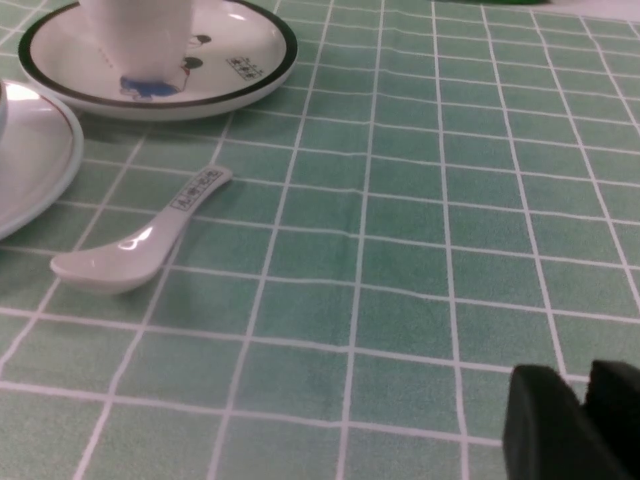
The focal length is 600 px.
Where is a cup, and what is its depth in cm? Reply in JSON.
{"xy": [142, 27], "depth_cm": 38.1}
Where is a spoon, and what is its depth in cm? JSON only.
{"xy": [109, 269], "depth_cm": 28.1}
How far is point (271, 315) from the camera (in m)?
0.287
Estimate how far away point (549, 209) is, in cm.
36.6
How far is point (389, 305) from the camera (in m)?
0.299
